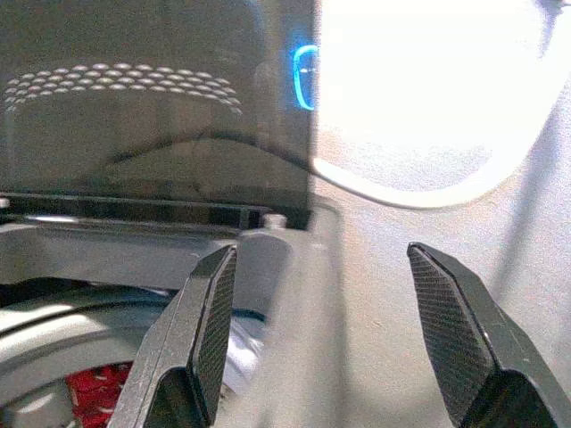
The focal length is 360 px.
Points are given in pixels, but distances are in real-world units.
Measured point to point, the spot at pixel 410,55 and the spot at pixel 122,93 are 351 mm apart.
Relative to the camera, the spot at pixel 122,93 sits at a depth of 381 mm.
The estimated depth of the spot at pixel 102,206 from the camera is 400 mm.
